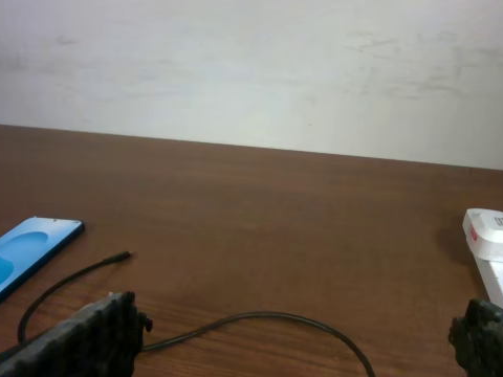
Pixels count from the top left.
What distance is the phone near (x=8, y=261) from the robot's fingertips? 39.2 cm.
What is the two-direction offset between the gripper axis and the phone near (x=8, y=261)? 30.2 cm left / 14.0 cm down.
